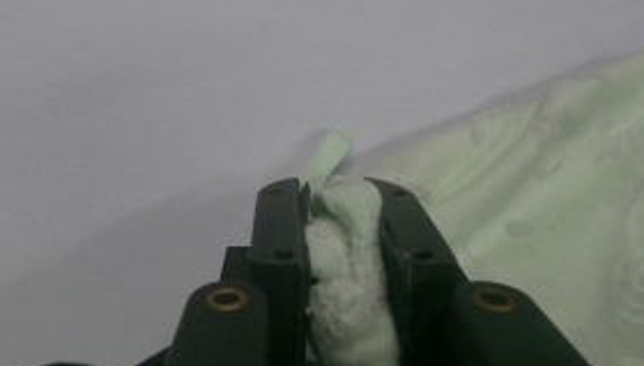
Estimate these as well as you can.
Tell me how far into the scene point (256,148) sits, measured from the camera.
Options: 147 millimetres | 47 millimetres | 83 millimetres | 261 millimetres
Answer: 147 millimetres
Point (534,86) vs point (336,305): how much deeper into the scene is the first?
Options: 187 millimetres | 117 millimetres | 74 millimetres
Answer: 117 millimetres
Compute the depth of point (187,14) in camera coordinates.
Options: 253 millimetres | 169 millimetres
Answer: 169 millimetres
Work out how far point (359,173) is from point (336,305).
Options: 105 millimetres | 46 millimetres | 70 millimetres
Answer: 70 millimetres
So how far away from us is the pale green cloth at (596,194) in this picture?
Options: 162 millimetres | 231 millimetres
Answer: 162 millimetres
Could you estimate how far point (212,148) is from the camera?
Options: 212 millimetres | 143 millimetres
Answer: 143 millimetres
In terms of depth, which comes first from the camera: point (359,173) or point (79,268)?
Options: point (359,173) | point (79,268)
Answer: point (79,268)
